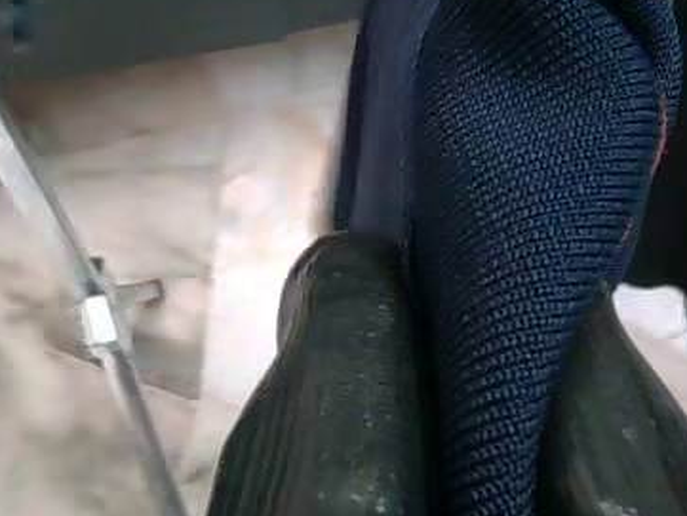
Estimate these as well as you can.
In this picture, how far from the camera is the knit fabric at column 524, row 237? Answer in a sentence.
The range from the camera to the knit fabric at column 524, row 237 is 0.063 meters.

In this picture, how far from the camera is the point at column 499, row 254? Answer in a sentence.
The range from the camera to the point at column 499, row 254 is 0.063 meters.

In this picture, how far from the camera is the point at column 413, row 383? Answer in a sentence.
The range from the camera to the point at column 413, row 383 is 0.063 meters.

In this picture, how far from the camera is the point at column 564, row 71? Answer in a sentence.
The range from the camera to the point at column 564, row 71 is 0.064 meters.

In this picture, how far from the camera is the point at column 254, row 208? Answer in a sentence.
The range from the camera to the point at column 254, row 208 is 0.976 meters.

In this picture, how far from the camera is the point at column 136, row 206? Answer in a sentence.
The range from the camera to the point at column 136, row 206 is 0.979 meters.

Which is nearer to us in this shot, the point at column 63, row 250 or the point at column 170, row 366? Answer in a sentence.
Between the point at column 63, row 250 and the point at column 170, row 366, the one closer to the camera is the point at column 63, row 250.

